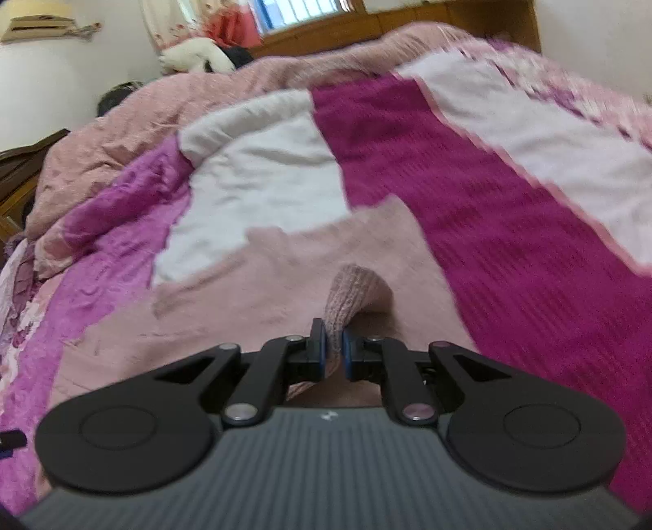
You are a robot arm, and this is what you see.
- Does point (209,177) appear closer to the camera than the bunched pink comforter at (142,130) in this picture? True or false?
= True
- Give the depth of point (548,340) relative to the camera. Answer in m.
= 0.144
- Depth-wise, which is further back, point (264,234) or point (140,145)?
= point (140,145)
